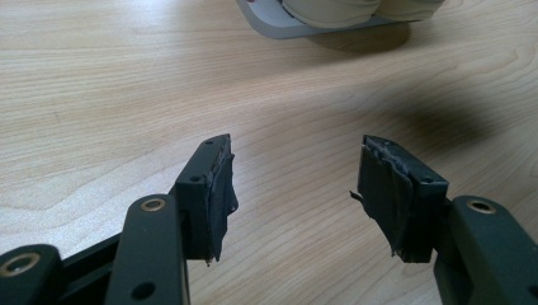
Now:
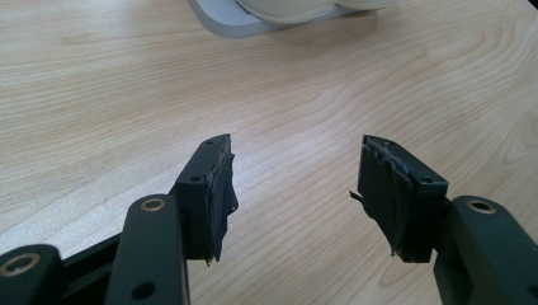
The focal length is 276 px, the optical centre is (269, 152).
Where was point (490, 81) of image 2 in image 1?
[520, 97]
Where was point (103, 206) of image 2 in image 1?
[161, 174]
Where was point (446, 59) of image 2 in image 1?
[475, 72]
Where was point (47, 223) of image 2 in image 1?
[115, 183]
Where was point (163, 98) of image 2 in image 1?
[214, 86]
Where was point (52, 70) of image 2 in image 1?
[123, 55]
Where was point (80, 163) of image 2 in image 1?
[143, 135]
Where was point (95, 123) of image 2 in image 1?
[156, 103]
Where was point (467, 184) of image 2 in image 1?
[490, 194]
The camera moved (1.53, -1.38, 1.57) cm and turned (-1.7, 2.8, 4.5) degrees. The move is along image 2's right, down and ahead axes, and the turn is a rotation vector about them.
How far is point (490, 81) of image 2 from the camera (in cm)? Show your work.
Match in image 1: (520, 97)
Lens distortion: small
Without the rotation = (520, 97) rotated by (1.7, -2.8, -4.5) degrees = (493, 72)
Shift in y = 72 − 81 = -9 px, too small to triangulate
Estimated depth ≈ 30.4 cm
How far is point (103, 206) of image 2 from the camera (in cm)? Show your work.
Match in image 1: (161, 174)
Lens distortion: small
Without the rotation = (161, 174) rotated by (1.7, -2.8, -4.5) degrees = (147, 175)
Shift in x = 147 − 103 = 44 px
Pixels from centre = 147 − 269 = -122 px
Depth = (focal length × move right − pixels from centre × move ahead) / shift = (276 × 1.53 − (-122) × 1.57) / 44 = (422.28 − (-191.54)) / 44 = 613.82 / 44 = 14.0 cm
